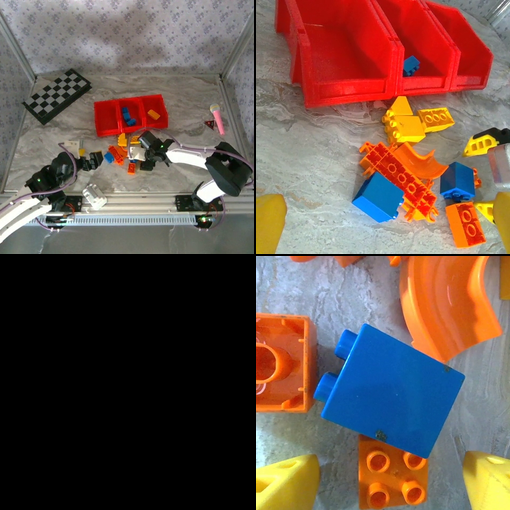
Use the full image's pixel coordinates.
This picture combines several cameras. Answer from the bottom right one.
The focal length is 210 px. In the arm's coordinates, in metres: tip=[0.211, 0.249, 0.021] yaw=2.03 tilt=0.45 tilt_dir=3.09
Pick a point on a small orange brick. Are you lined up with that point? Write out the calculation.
Small orange brick: at (393, 482)
Spot straight below the gripper: (391, 463)
Offset right in the picture: about 0.000 m
Offset up in the picture: about -0.008 m
Picture right, in the arm's axes = (cos(yaw), sin(yaw)) = (cos(2.03), sin(2.03)) = (-0.443, 0.896)
Picture up, in the arm's axes = (-sin(yaw), cos(yaw)) = (-0.896, -0.443)
Move = offset right * picture right + offset up * picture up = 0.000 * (-0.443, 0.896) + (-0.008) * (-0.896, -0.443) = (0.007, 0.004) m
New position = tip + move = (0.211, 0.249) + (0.007, 0.004) = (0.218, 0.253) m
Distance to move = sqrt(0.007^2 + 0.004^2) = 0.008 m
Lined up (within 0.02 m)? 0.008 < 0.02, so yes
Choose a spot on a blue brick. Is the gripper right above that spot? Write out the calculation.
Blue brick: at (391, 410)
Spot straight below the gripper: (391, 463)
Offset right in the picture: about -0.005 m
Offset up in the picture: about 0.028 m
Picture right, in the arm's axes = (cos(yaw), sin(yaw)) = (cos(2.03), sin(2.03)) = (-0.443, 0.896)
Picture up, in the arm's axes = (-sin(yaw), cos(yaw)) = (-0.896, -0.443)
Move = offset right * picture right + offset up * picture up = -0.005 * (-0.443, 0.896) + 0.028 * (-0.896, -0.443) = (-0.023, -0.017) m
New position = tip + move = (0.211, 0.249) + (-0.023, -0.017) = (0.188, 0.232) m
Distance to move = sqrt((-0.023)^2 + (-0.017)^2) = 0.029 m
Lined up (within 0.02 m)? 0.029 >= 0.02, so no
